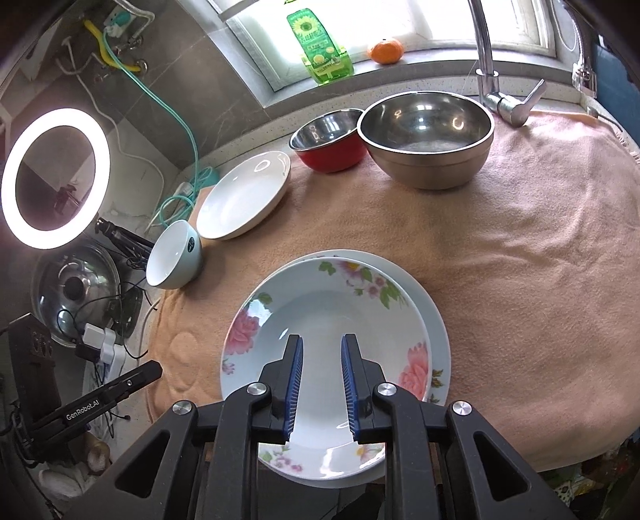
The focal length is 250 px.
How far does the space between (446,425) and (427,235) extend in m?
0.189

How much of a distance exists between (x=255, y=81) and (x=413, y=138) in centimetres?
44.3

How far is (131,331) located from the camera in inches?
17.52

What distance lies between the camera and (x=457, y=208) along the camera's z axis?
216 millimetres

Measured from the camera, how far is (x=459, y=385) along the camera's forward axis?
15.3cm

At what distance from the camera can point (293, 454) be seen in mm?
157

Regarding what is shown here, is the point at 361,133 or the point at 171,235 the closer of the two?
the point at 361,133

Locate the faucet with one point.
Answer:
[486, 52]

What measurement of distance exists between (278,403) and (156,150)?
78.9cm

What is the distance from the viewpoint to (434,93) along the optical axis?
21.3 centimetres

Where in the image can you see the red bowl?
(330, 140)

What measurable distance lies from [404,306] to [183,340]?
11.71 inches

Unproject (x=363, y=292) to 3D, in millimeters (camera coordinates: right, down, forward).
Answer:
(33, 11, 194)

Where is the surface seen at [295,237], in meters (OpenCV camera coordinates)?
(-0.031, -0.049, 0.289)

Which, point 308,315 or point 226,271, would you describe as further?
point 226,271

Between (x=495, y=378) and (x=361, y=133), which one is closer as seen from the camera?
(x=495, y=378)

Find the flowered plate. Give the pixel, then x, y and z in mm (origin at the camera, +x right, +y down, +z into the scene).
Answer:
(332, 320), at (10, 38, 217)

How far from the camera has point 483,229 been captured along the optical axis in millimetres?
197

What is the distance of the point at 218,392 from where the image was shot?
0.801ft

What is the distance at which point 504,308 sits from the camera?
161 mm

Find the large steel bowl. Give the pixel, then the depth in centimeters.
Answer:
(428,140), 23.1 centimeters
